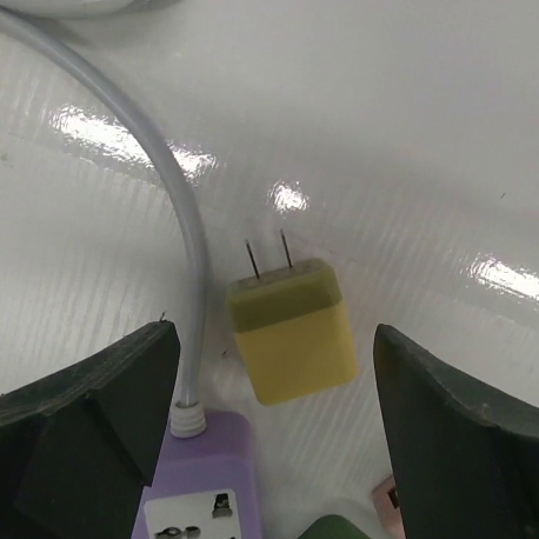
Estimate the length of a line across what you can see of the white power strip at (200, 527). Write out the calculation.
Physical size ≈ 3.4 cm
Edge pixels: (149, 534), (239, 522)
Size in pixels = √((239 − 149)² + (534 − 522)²) = 91 px
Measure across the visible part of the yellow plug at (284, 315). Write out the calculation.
Physical size ≈ 3.9 cm
Edge pixels: (234, 331), (341, 299)
Size in pixels = √((341 − 234)² + (331 − 299)²) = 112 px
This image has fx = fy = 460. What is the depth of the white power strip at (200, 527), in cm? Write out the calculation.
Depth = focal length × physical size ÷ size in pixels = 460 × 3.4 ÷ 91 = 17.2 cm
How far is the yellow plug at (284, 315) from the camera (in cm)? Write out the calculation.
Depth = focal length × physical size ÷ size in pixels = 460 × 3.9 ÷ 112 = 16.0 cm
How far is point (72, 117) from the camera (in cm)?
16.7
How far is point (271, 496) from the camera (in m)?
0.206
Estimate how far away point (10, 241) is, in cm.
17.4
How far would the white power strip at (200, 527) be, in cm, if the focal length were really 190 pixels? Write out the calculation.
Depth = focal length × physical size ÷ size in pixels = 190 × 3.4 ÷ 91 = 7.1 cm
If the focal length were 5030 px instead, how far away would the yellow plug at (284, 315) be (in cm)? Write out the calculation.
Depth = focal length × physical size ÷ size in pixels = 5030 × 3.9 ÷ 112 = 175.2 cm
